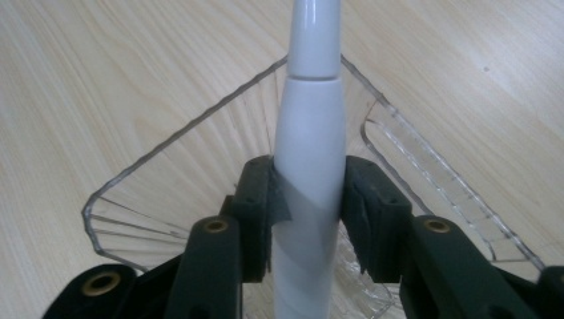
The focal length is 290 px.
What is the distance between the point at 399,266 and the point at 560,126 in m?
0.226

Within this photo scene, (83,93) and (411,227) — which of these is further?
(83,93)

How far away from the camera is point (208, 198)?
193mm

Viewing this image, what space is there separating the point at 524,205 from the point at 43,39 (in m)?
0.385

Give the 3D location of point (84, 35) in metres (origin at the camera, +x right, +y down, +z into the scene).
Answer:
(-0.164, -0.104, 0.239)

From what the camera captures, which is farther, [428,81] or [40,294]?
[428,81]

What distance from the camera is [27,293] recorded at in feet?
0.568

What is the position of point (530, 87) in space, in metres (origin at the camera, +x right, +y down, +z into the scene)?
(0.192, -0.056, 0.222)

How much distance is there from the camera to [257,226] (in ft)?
0.240

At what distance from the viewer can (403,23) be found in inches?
9.56

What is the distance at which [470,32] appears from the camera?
24.0 cm

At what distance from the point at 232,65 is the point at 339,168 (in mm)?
170

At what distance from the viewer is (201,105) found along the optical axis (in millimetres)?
216

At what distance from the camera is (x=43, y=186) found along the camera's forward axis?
19.5 centimetres

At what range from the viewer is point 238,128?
0.210m

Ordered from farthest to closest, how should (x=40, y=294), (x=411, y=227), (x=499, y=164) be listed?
1. (x=499, y=164)
2. (x=40, y=294)
3. (x=411, y=227)

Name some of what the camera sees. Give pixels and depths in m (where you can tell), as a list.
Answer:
- clear plastic holder [166,180]
- white toothbrush handle [309,133]: 0.082 m
